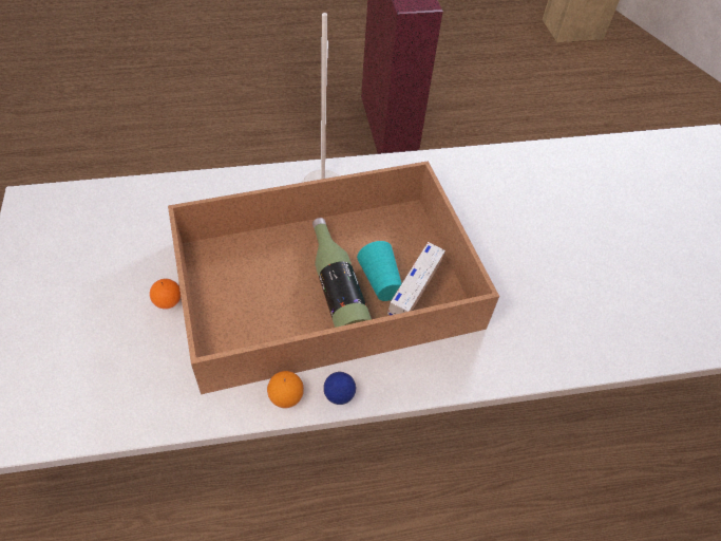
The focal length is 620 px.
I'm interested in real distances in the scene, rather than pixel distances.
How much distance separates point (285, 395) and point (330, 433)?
3.031 feet

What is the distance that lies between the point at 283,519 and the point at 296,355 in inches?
34.83

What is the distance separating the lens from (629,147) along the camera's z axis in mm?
1707

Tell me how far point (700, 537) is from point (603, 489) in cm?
29.0

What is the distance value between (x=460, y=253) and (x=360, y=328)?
0.32 meters

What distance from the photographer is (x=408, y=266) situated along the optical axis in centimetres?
140.8

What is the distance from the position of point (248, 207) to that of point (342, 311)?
0.34 m

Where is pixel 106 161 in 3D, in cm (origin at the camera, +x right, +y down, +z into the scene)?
(-113.4, -48.7, 272.8)

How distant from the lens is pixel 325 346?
1.18 m

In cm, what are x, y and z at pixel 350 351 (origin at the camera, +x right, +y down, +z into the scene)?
(-1.9, 16.0, 122.6)

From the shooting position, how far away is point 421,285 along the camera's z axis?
49.63 inches

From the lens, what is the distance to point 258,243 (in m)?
1.43

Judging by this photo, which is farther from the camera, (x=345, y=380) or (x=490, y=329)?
(x=490, y=329)

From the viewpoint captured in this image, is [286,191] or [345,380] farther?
[286,191]

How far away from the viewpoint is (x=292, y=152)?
9.269ft

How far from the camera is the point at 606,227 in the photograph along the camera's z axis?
1.52 m

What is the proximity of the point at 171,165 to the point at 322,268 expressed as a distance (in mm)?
1677

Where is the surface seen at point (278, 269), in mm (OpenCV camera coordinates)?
(-184, -1, 1382)

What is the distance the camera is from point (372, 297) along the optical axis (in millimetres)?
1350

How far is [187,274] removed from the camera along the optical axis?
136.0cm
